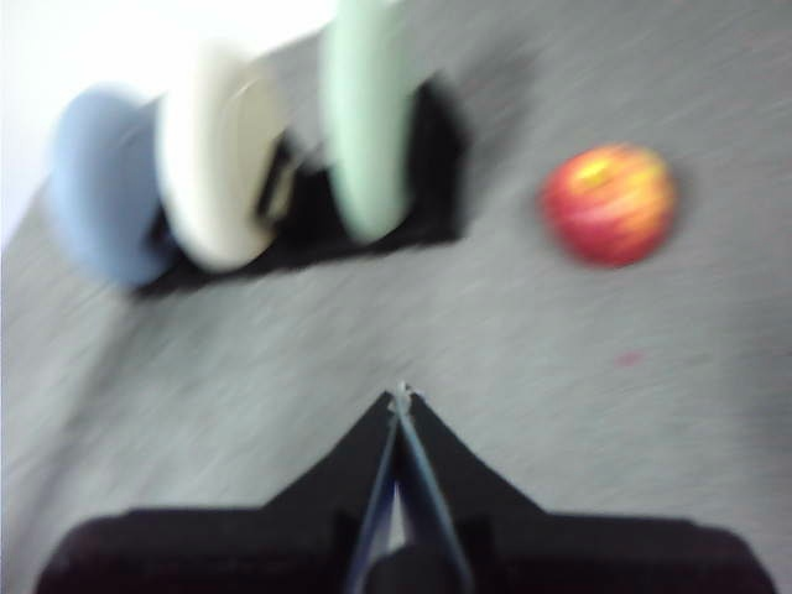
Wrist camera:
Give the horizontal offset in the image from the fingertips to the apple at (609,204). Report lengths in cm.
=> right by 12.2 centimeters
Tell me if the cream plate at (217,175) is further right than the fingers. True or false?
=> false
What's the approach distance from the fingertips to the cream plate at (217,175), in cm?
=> 32.1 centimeters
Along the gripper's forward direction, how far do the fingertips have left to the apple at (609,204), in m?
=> 0.215 meters
